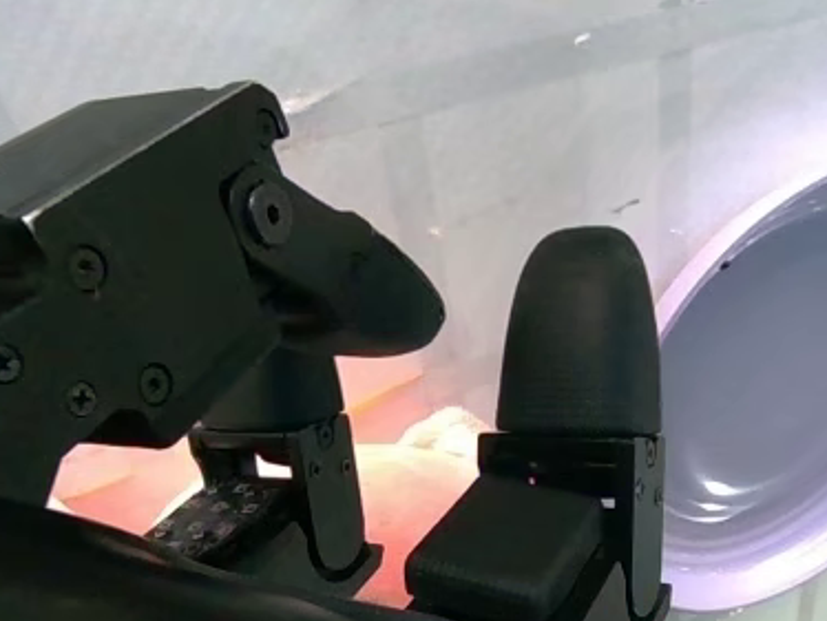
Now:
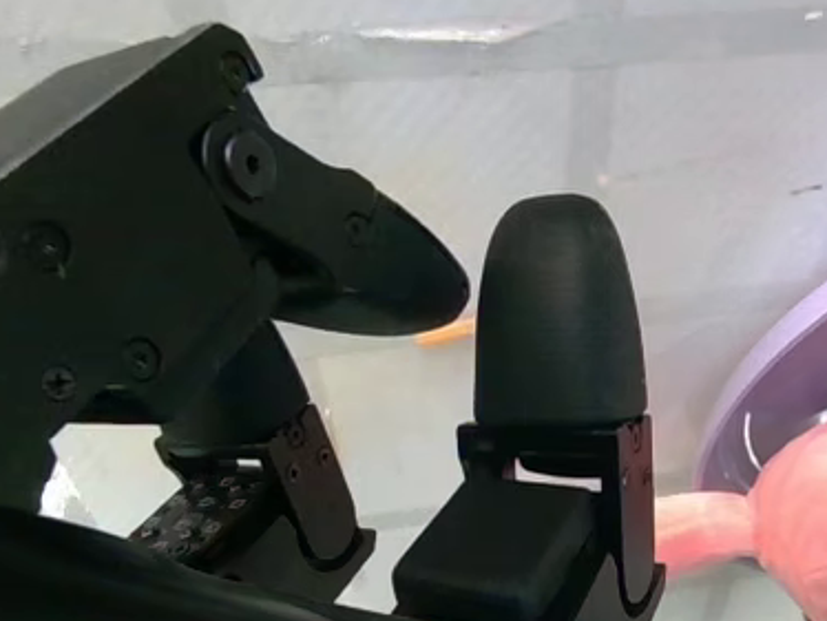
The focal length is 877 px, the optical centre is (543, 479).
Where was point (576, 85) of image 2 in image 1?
[384, 140]
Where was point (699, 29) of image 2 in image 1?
[485, 67]
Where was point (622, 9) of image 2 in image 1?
[409, 59]
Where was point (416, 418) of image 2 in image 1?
hidden
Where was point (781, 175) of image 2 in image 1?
[599, 197]
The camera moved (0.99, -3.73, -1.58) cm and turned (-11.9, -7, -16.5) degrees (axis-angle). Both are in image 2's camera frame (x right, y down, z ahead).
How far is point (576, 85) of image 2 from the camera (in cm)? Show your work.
Same point in image 1: (384, 140)
Lens distortion: small
Corrected for the turn = (384, 140) rotated by (11.9, 7, 16.5) degrees = (621, -105)
Disparity in y = -105 - 85 = -190 px
Pixels from centre = -105 - 479 = -584 px
Depth = (focal length × move down - pixels from centre × move ahead) / disparity = (877 × (-3.73) - (-584) × (-1.58)) / (-190) = (-3271.21 - 922.72) / (-190) = -4193.93 / (-190) = 22.1 cm
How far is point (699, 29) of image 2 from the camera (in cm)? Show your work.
Same point in image 1: (485, 67)
Lens distortion: small
Corrected for the turn = (485, 67) rotated by (11.9, 7, 16.5) degrees = (756, -169)
Disparity in y = -169 - 29 = -198 px
Pixels from centre = -169 - 479 = -648 px
Depth = (focal length × move down - pixels from centre × move ahead) / disparity = (877 × (-3.73) - (-648) × (-1.58)) / (-198) = (-3271.21 - 1023.84) / (-198) = -4295.05 / (-198) = 21.7 cm
